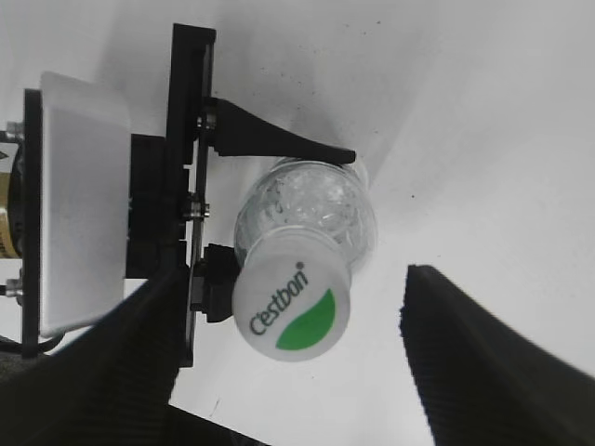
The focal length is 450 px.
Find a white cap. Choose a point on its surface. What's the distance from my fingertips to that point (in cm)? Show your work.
Where the fingertips would meet: at (295, 301), depth ≈ 12.1 cm
White cap: at (294, 281), depth ≈ 11.6 cm
Ahead = object depth − fingertip depth = 11.6 − 12.1 = -0.5 cm
Right of the fingertips ≈ 0.0 cm
Down from the fingertips ≈ -0.6 cm
Straight-line distance = √(ahead² + right² + down²) = √((-0.5)² + 0.0² + (-0.6)²) = 0.8 cm
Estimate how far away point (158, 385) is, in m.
0.101
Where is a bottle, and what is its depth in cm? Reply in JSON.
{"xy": [285, 251], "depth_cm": 12.0}
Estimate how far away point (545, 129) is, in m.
0.274
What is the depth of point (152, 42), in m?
0.282
